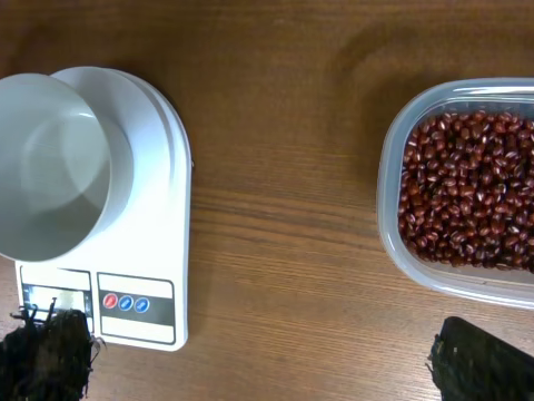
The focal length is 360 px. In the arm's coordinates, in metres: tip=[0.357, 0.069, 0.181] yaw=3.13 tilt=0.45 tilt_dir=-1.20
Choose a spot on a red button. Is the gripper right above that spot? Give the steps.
Red button: pixel (110, 299)
Going straight down, the gripper lands at: (311, 240)
Gap right in the image ≈ -0.162 m
Gap up in the image ≈ -0.051 m
Image right, in the arm's axes = (cos(yaw), sin(yaw)) = (cos(3.13), sin(3.13)) = (-1.000, 0.012)
Image up, in the arm's axes = (-sin(yaw), cos(yaw)) = (-0.012, -1.000)
Move = gap right × image right + gap up × image up = -0.162 × (-1.000, 0.012) + (-0.051) × (-0.012, -1.000) = (0.163, 0.049) m
Target = tip + move = (0.357, 0.069) + (0.163, 0.049) = (0.520, 0.118) m
Distance to move = √(0.163² + 0.049²) = 0.170 m
Lined up (within 0.02 m)? 0.170 ≥ 0.02, so no
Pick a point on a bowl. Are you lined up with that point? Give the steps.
Bowl: pixel (41, 154)
Going straight down, the gripper lands at: (311, 240)
Gap right in the image ≈ -0.205 m
Gap up in the image ≈ 0.065 m
Image right, in the arm's axes = (cos(yaw), sin(yaw)) = (cos(3.13), sin(3.13)) = (-1.000, 0.012)
Image up, in the arm's axes = (-sin(yaw), cos(yaw)) = (-0.012, -1.000)
Move = gap right × image right + gap up × image up = -0.205 × (-1.000, 0.012) + 0.065 × (-0.012, -1.000) = (0.204, -0.067) m
Target = tip + move = (0.357, 0.069) + (0.204, -0.067) = (0.561, 0.002) m
Distance to move = √(0.204² + (-0.067)²) = 0.215 m
Lined up (within 0.02 m)? 0.215 ≥ 0.02, so no
